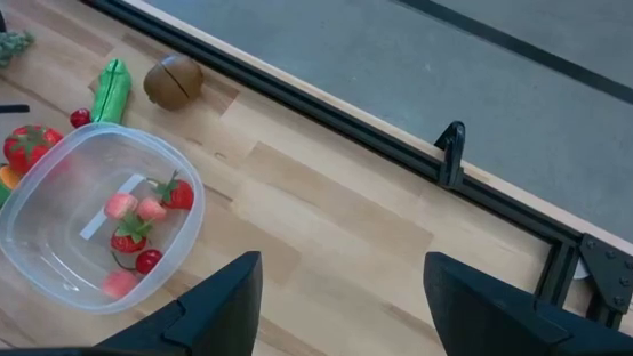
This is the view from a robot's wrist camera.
### please estimate depth for the green pod at [115, 80]
Use mm.
About 417 mm from the camera.

### Do you know how wide the brown kiwi-like ball at [174, 79] is, in mm?
66 mm or so.

### What's the distance from my viewpoint to the black frame rail at [613, 266], in mm?
Somewhere near 364 mm.

### How far is the black frame rail at [613, 266] away from the green pod at [115, 80], in mm?
They're about 562 mm apart.

